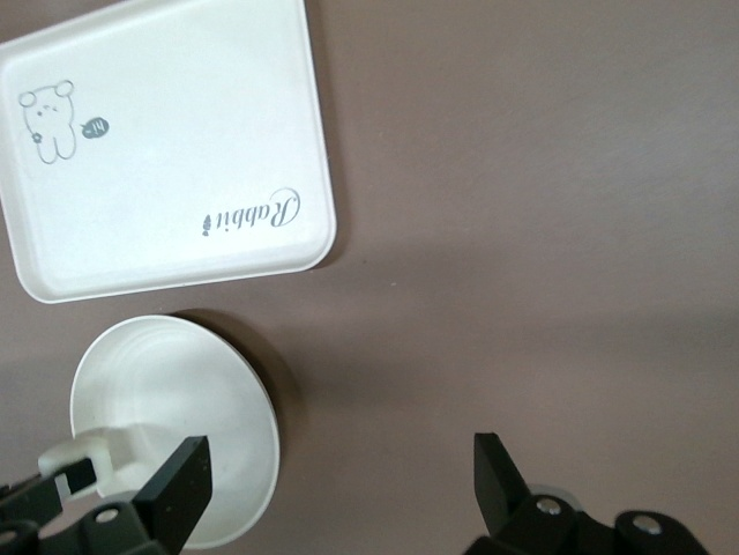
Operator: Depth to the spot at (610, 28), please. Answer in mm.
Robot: 269 mm.
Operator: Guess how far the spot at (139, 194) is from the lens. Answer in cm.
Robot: 36.5 cm.
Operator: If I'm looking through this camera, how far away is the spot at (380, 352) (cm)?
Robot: 33.2 cm.
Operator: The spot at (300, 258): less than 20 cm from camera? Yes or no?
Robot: No.
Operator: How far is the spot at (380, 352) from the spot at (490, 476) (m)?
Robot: 0.207 m.
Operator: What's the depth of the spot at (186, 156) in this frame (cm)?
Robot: 34.9 cm.
